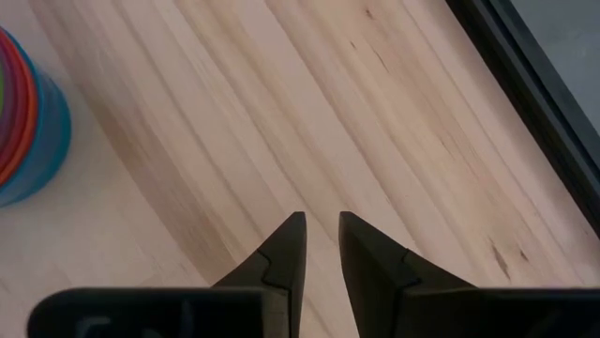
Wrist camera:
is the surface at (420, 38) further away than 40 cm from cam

no

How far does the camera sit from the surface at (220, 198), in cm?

roughly 21.3 cm

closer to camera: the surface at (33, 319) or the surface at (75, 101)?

the surface at (33, 319)

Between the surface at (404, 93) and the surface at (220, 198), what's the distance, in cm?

roughly 16.4 cm

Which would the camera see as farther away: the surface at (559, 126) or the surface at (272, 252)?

the surface at (559, 126)

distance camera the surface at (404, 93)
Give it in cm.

roughly 24.2 cm

